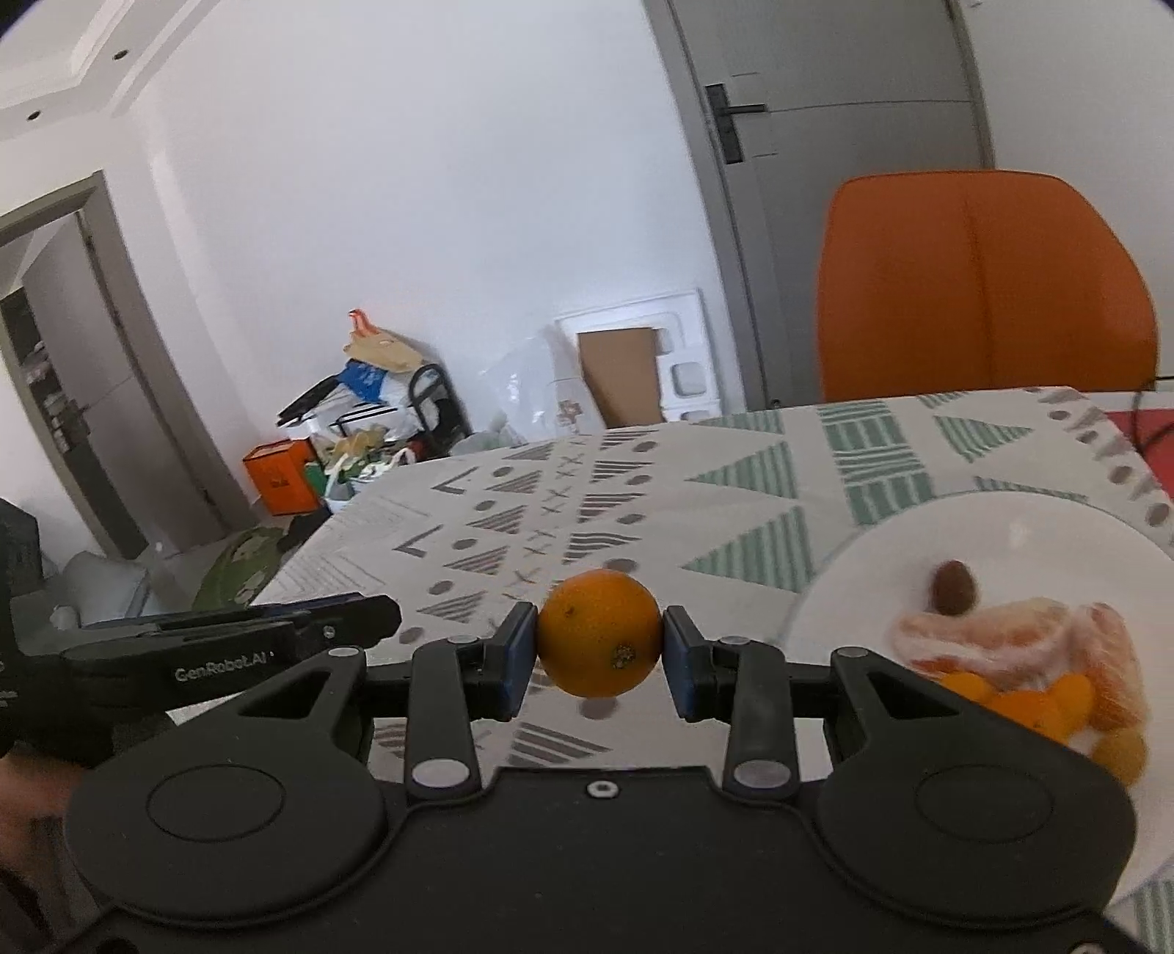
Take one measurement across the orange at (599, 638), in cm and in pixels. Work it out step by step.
Physical span ≈ 3.0 cm
Opposite edges: (599, 569), (599, 697)
Span in pixels = 697 - 569 = 128 px
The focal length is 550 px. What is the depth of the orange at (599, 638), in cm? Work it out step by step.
Distance = focal length × physical span / span in pixels = 550 × 3.0 / 128 = 12.9 cm
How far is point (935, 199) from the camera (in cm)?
50.7
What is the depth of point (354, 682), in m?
0.078
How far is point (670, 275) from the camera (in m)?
1.523
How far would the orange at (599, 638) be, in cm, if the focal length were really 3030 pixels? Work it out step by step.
Distance = focal length × physical span / span in pixels = 3030 × 3.0 / 128 = 71.0 cm
